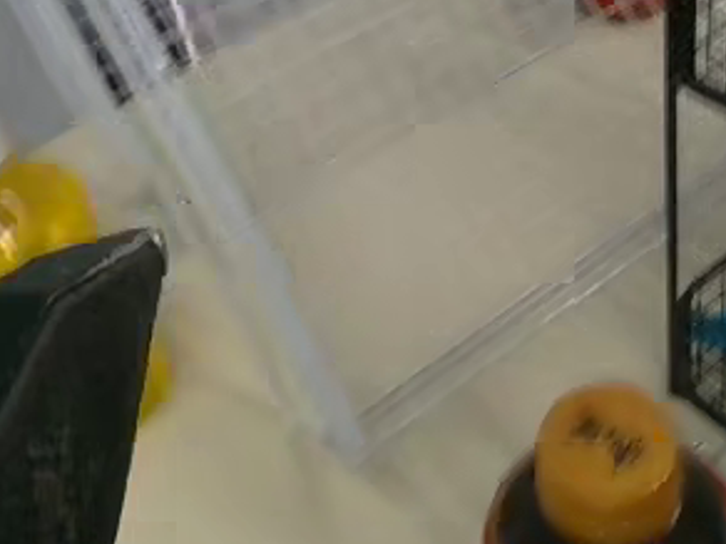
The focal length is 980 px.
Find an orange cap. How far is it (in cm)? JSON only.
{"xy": [610, 468], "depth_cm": 19.6}
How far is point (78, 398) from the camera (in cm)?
7.6
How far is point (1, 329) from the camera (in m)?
0.07
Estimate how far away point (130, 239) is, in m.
0.09
